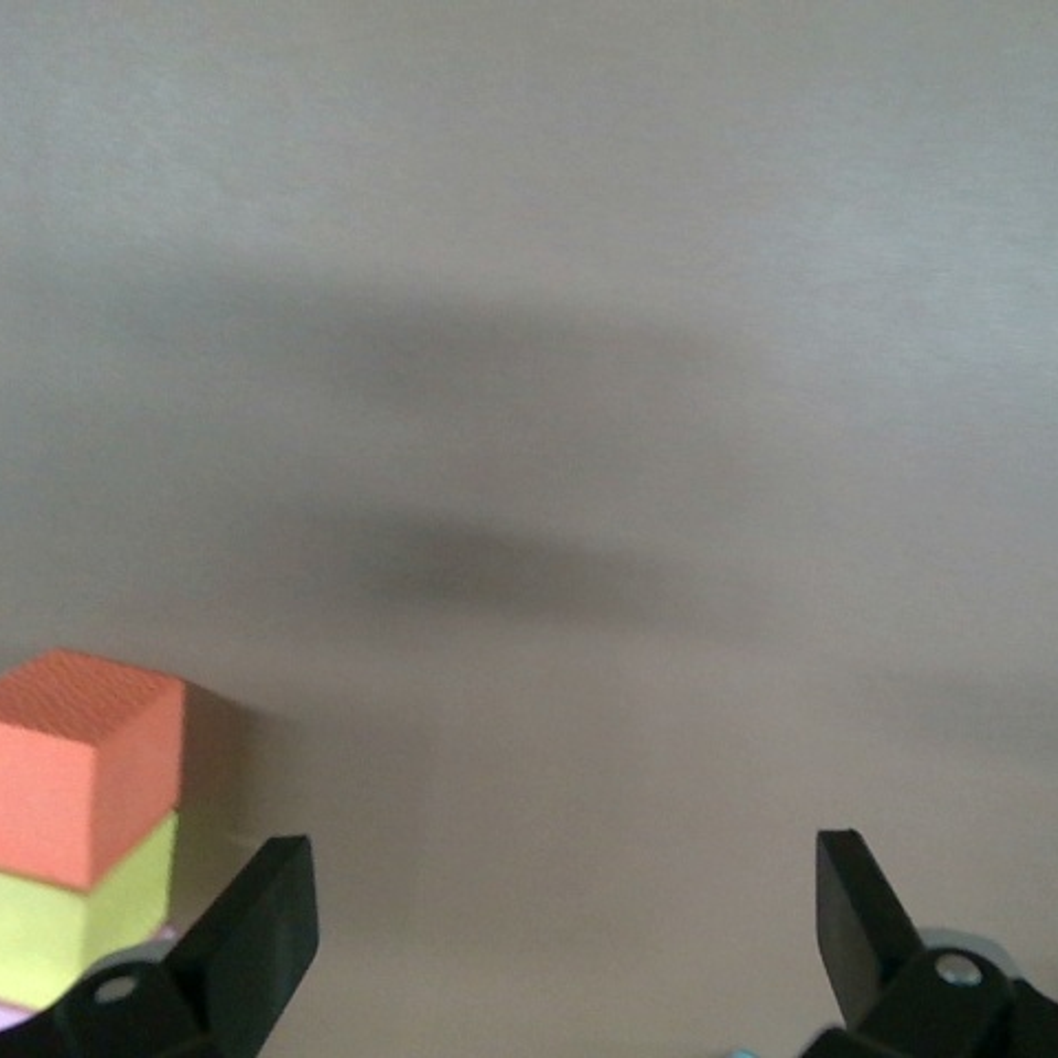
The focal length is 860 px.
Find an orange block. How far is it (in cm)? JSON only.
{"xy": [62, 754], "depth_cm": 30.9}
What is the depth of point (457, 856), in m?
0.373
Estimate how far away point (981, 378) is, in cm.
30.3
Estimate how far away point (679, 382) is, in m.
0.313
